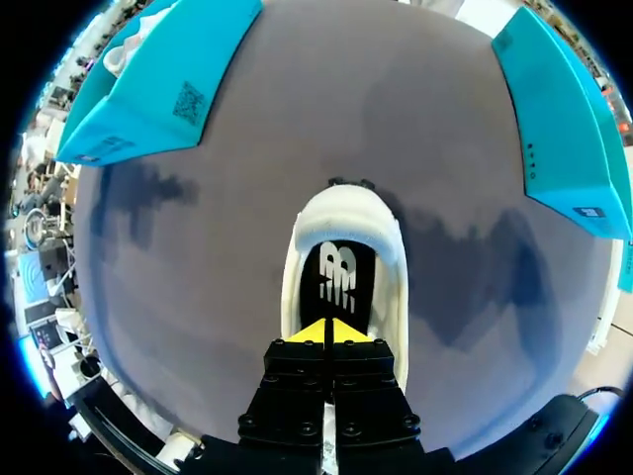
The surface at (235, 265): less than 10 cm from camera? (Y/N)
N
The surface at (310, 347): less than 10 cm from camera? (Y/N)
Y
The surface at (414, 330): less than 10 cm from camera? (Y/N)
N
